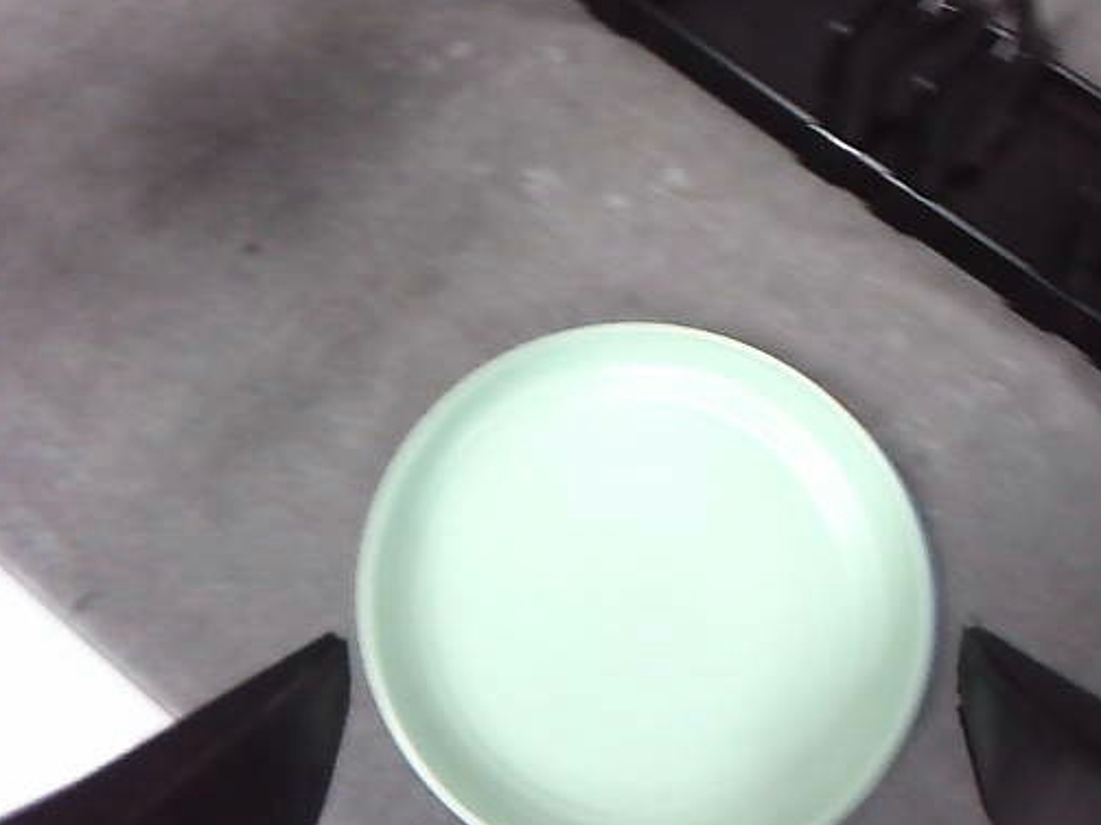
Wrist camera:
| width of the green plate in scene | 8in. |
